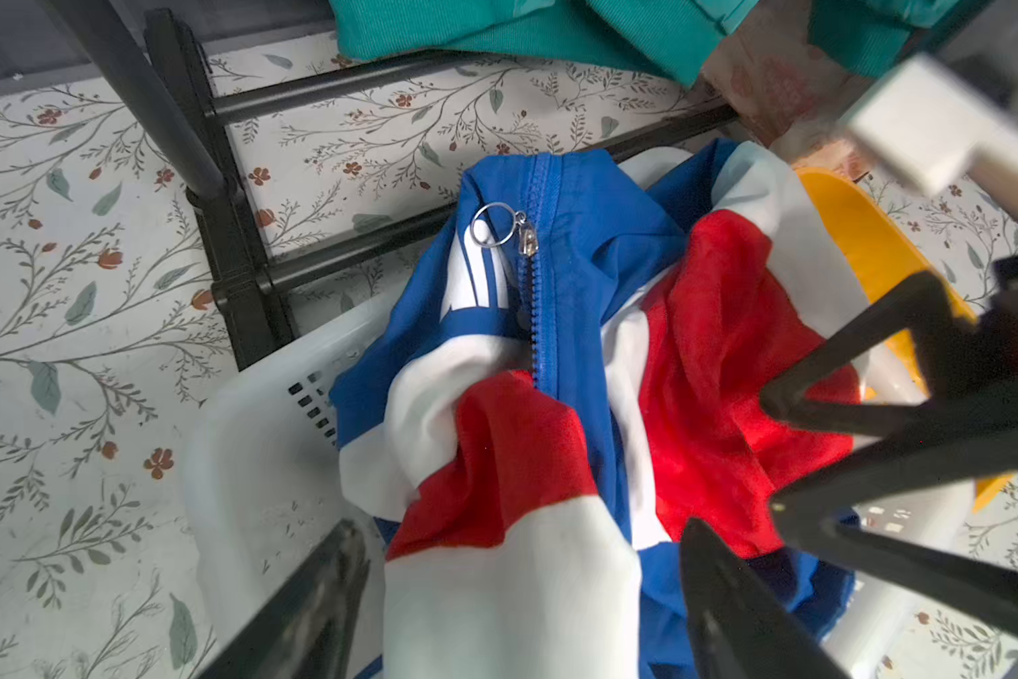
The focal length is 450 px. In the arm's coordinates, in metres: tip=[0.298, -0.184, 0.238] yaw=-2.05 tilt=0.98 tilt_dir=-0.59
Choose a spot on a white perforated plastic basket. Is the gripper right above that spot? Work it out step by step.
White perforated plastic basket: pixel (260, 485)
Going straight down, the gripper lands at: (492, 543)
Error right in the picture ≈ -0.105 m
Error up in the picture ≈ 0.024 m
Picture right, in the arm's axes = (cos(yaw), sin(yaw)) = (cos(-2.05), sin(-2.05)) = (-0.461, -0.887)
Picture up, in the arm's axes = (-sin(yaw), cos(yaw)) = (0.887, -0.461)
Move = error right · picture right + error up · picture up = -0.105 · (-0.461, -0.887) + 0.024 · (0.887, -0.461) = (0.070, 0.082) m
Target = tip + move = (0.298, -0.184) + (0.070, 0.082) = (0.368, -0.102) m
Length of the move = √(0.070² + 0.082²) = 0.108 m
Lined up (within 0.02 m)? 0.108 ≥ 0.02, so no
